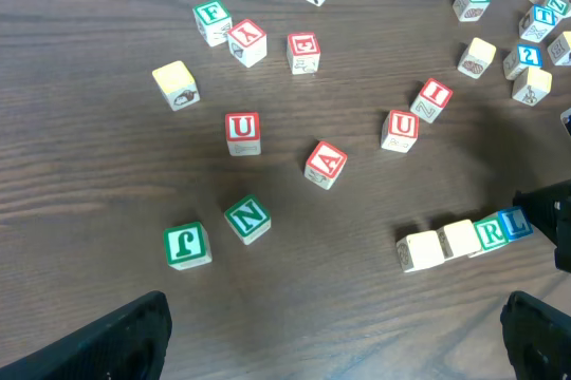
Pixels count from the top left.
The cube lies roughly 0.227 m from the fingertips.
